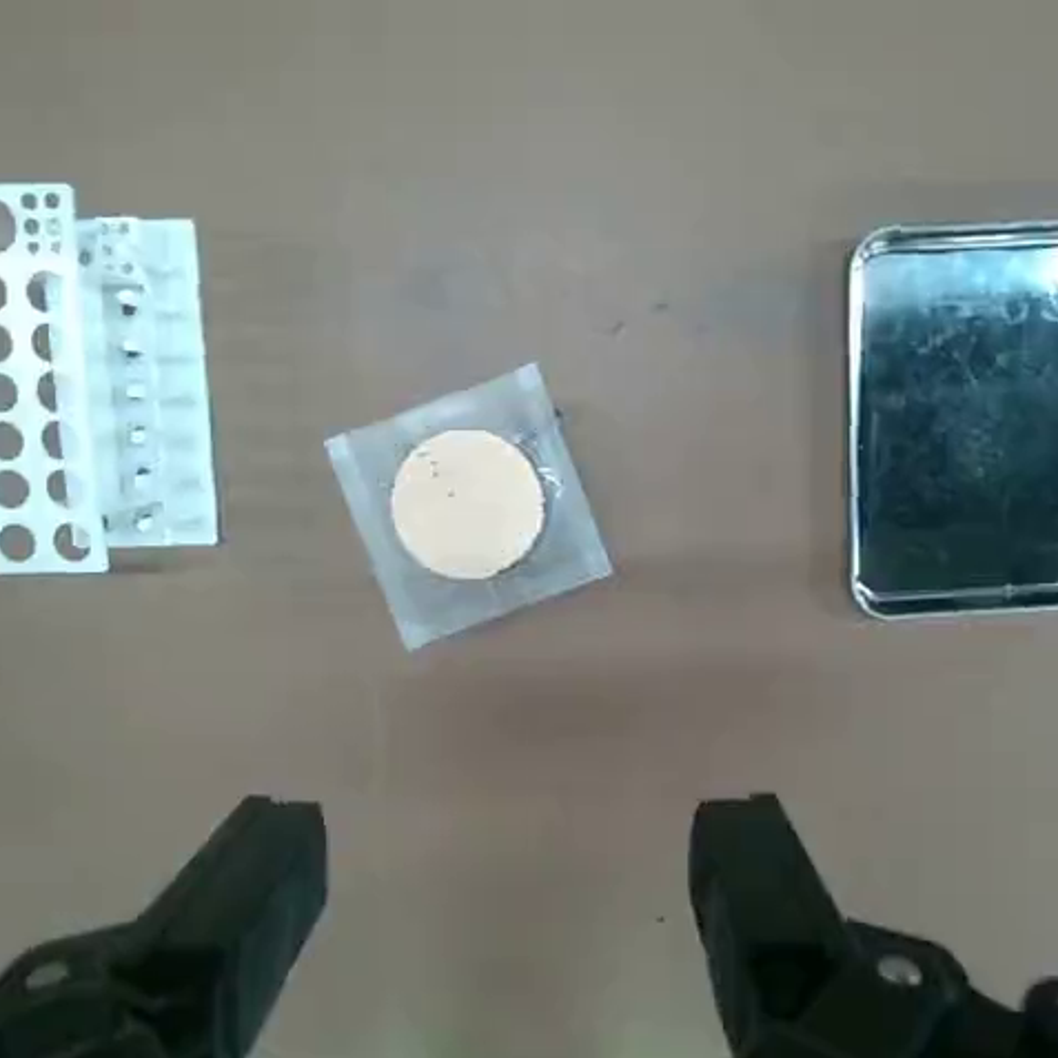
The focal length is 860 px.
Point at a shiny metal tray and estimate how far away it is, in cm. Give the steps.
Pixel: (999, 338)
Edge pixels: (1003, 225), (1003, 608)
Size in the image = 608 - 225 = 383 px
Actual size ≈ 26.4 cm
Distance from the camera = focal length * actual size / size in the image = 860 * 26.4 / 383 = 59.3 cm
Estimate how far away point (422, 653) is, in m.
0.617
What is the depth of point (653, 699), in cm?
62.4
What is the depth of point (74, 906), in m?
0.646
